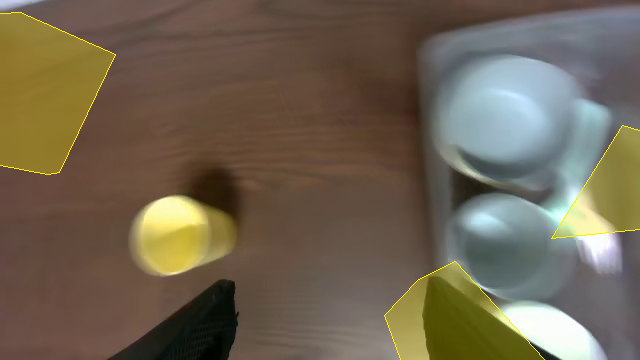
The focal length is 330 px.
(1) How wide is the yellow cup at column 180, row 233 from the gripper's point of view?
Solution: About 7.7 cm
